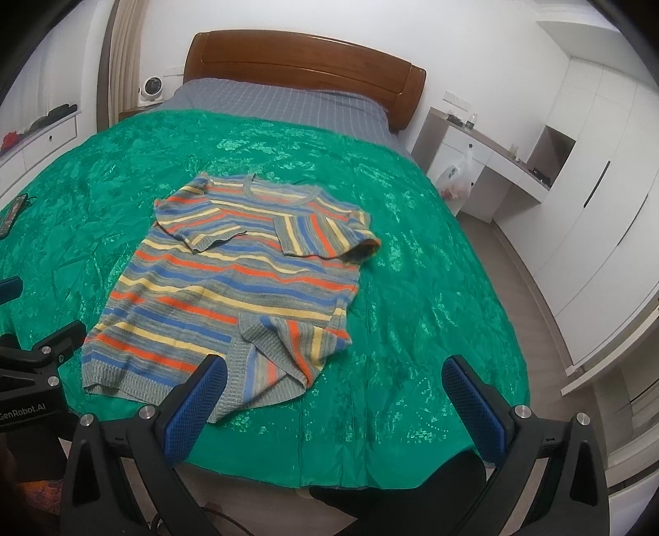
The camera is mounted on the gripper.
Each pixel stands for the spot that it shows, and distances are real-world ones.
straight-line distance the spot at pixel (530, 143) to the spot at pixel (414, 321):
2594 mm
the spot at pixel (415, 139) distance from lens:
1765 mm
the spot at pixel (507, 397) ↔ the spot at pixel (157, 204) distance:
655 mm
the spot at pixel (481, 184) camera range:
2048 mm
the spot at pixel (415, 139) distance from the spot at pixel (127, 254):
2092 mm
